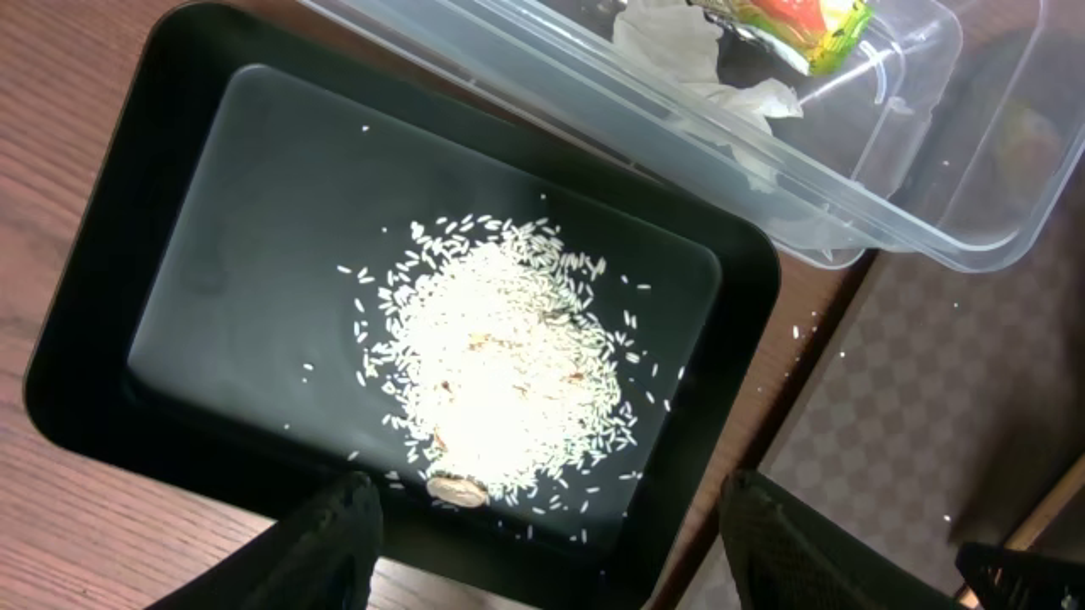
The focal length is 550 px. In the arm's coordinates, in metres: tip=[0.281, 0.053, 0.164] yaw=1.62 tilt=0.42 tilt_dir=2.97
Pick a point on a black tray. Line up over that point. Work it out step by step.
Black tray: at (250, 188)
Spot straight below the gripper: (509, 361)
Error right in the picture ≈ -0.120 m
Error up in the picture ≈ 0.079 m
Picture right, in the arm's axes = (cos(yaw), sin(yaw)) = (cos(1.62), sin(1.62)) = (-0.049, 0.999)
Picture up, in the arm's axes = (-sin(yaw), cos(yaw)) = (-0.999, -0.049)
Move = error right × picture right + error up × picture up = -0.120 × (-0.049, 0.999) + 0.079 × (-0.999, -0.049) = (-0.073, -0.124) m
Target = tip + move = (0.281, 0.053) + (-0.073, -0.124) = (0.208, -0.071) m
Distance to move = √((-0.073)² + (-0.124)²) = 0.144 m
Lined up to begin with (within 0.02 m)? 0.144 ≥ 0.02, so no
